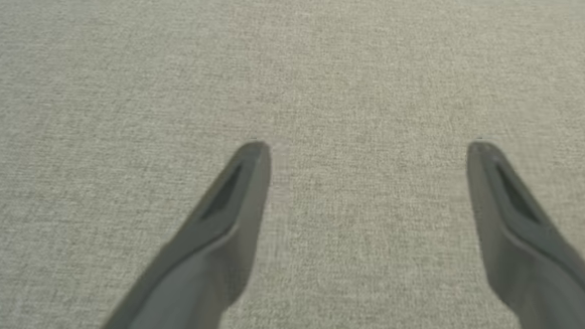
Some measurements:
Query: Range to the point at (109, 250)? Answer in centimetres.
Result: 19.0 cm
Query: Range to the point at (336, 211)? Answer in centimetres.
Result: 19.9 cm
Query: Range to the point at (263, 293)? Answer in centimetres.
Result: 17.6 cm
Query: Range to the point at (227, 98)? Answer in centimetres.
Result: 25.0 cm
Query: Range to the point at (426, 295)? Answer in centimetres.
Result: 17.4 cm
Query: Range to the point at (571, 278)? Answer in centimetres.
Result: 6.9 cm
Query: Please report the distance between the lens and the point at (183, 97). Answer in centimetres.
Result: 25.0 cm
Query: Straight-line distance, the point at (571, 278) to the point at (263, 293)? Answer in centimetres.
Result: 12.1 cm
